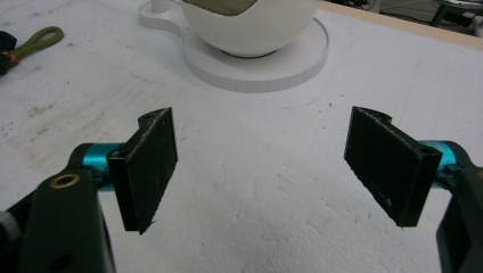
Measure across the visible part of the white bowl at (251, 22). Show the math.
True size ≈ 10.6 cm
Edges: (190, 29), (303, 29)
Apparent size = 303 - 190 = 113 px
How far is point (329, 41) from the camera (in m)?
0.272
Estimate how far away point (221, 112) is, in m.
0.225
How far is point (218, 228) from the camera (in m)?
0.160
